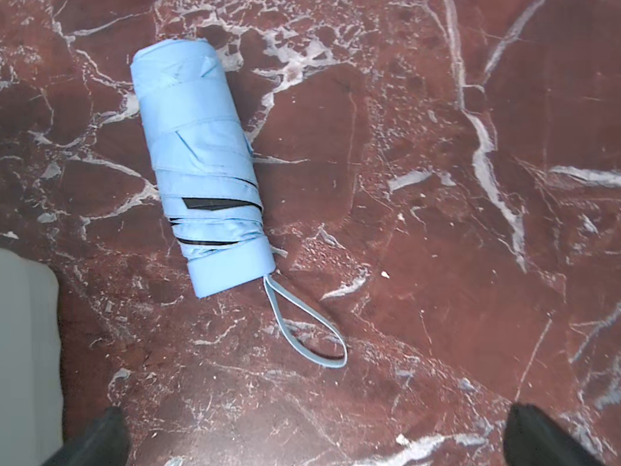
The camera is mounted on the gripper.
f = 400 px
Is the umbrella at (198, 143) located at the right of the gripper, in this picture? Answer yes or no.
No.
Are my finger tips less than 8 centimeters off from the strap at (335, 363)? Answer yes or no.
No.
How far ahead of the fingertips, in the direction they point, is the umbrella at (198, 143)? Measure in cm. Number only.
17.5
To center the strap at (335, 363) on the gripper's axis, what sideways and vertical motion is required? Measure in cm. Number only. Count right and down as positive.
0.9, 12.2
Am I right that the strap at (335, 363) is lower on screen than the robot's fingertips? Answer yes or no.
No.
